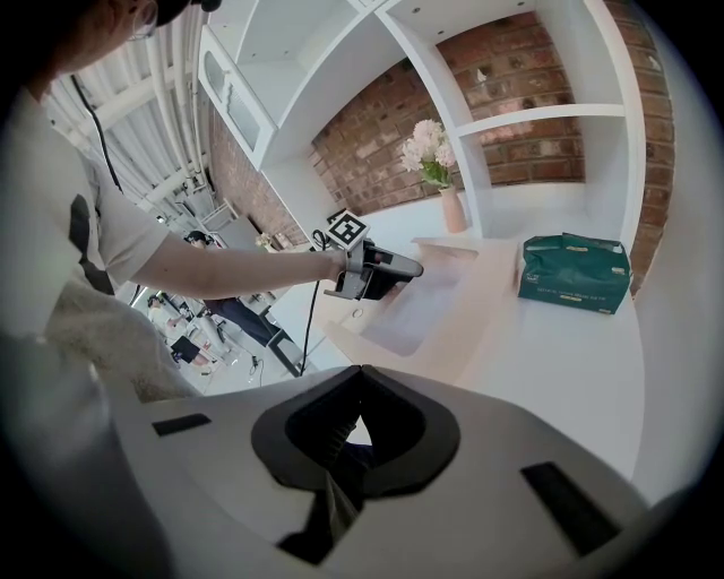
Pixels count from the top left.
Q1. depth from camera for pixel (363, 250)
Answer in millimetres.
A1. 297 millimetres.

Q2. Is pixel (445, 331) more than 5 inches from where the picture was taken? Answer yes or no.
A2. Yes.

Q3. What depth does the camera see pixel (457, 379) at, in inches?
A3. 6.0 inches.

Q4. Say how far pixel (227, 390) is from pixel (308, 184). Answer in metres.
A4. 2.558 metres.

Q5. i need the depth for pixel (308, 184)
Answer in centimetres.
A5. 73.9 centimetres.

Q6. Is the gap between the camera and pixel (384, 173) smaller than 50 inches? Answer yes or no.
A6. Yes.

